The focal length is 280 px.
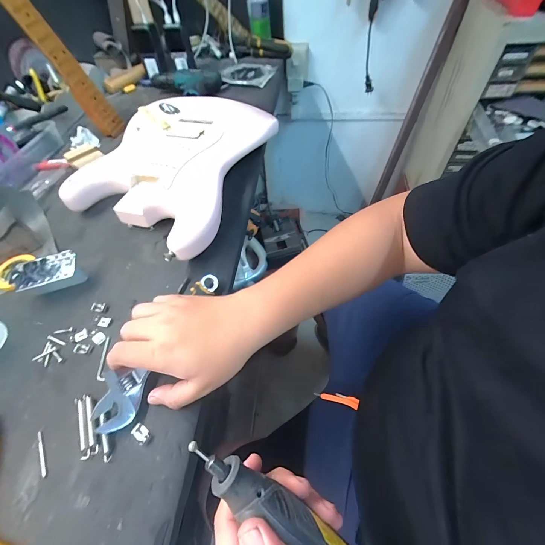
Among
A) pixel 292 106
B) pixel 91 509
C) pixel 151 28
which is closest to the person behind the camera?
pixel 91 509

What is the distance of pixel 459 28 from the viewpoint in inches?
31.05

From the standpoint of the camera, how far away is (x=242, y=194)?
0.535m

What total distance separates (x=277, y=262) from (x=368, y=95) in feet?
2.454

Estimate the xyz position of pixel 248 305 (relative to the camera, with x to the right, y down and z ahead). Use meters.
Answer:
(-0.026, 0.037, 0.307)

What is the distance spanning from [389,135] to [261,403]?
1199 mm

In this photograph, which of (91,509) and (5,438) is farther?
(5,438)

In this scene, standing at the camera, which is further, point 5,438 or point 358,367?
point 358,367

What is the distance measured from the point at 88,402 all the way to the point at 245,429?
0.695 meters

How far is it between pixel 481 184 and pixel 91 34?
3.759ft

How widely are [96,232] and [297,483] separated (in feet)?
1.552

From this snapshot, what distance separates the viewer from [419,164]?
1.002m

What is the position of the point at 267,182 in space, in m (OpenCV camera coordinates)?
(-0.024, -0.459, 1.424)

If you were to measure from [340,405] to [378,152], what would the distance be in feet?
3.899

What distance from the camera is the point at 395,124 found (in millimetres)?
1154

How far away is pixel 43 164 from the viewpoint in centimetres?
58.4

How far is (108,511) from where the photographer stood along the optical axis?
0.841 feet

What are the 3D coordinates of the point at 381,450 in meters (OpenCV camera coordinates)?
(0.127, 0.206, 0.323)

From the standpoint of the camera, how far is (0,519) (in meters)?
0.251

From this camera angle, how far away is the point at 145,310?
312mm

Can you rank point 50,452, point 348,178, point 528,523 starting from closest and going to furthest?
1. point 528,523
2. point 50,452
3. point 348,178

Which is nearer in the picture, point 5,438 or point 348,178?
point 5,438

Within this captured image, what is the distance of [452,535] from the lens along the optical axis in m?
0.197
